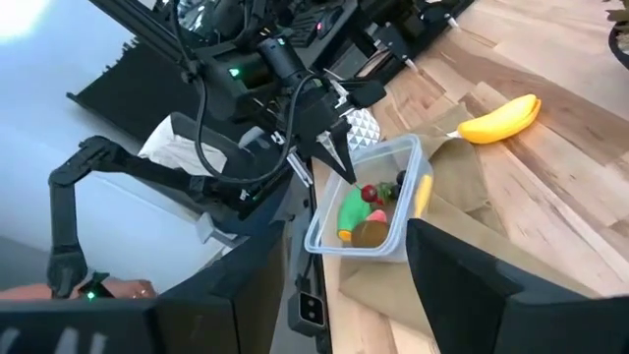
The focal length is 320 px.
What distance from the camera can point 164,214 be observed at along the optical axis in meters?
2.843

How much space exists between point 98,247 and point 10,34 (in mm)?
1803

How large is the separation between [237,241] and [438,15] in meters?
1.547

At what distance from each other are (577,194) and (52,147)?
3296 millimetres

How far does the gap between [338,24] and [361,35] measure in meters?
0.093

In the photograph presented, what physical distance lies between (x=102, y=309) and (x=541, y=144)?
1.367 feet

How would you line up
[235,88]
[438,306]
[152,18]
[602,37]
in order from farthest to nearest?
[152,18]
[602,37]
[235,88]
[438,306]

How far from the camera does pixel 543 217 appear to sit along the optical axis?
30.5 cm

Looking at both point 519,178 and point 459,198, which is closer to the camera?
point 519,178

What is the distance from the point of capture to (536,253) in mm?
292

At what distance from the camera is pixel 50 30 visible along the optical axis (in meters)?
2.497

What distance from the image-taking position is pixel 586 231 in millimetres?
273

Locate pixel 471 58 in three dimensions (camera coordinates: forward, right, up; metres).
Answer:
(0.522, 0.248, 0.197)

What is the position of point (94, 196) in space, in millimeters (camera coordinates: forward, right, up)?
(2618, -1876, -151)

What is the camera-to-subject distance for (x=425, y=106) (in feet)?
1.793

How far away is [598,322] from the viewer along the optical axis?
0.041 m

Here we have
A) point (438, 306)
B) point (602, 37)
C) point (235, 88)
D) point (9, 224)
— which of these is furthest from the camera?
point (9, 224)

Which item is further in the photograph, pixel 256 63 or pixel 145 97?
pixel 145 97

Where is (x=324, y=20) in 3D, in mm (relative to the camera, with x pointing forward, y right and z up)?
(1065, 12, 529)

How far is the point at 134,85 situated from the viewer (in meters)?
2.727

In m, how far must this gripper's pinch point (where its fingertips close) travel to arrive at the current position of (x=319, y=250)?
0.330

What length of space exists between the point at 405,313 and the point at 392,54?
54.8cm

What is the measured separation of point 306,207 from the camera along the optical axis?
666 millimetres

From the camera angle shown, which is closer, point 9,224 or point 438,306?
point 438,306

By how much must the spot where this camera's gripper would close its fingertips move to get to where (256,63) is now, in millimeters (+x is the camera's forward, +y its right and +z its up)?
(222, -78, 138)

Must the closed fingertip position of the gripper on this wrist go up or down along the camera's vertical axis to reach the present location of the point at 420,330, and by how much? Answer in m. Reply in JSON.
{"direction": "down", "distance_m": 0.143}

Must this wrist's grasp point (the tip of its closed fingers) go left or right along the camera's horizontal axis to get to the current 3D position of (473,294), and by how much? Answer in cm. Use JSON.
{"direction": "right", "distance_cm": 2.2}
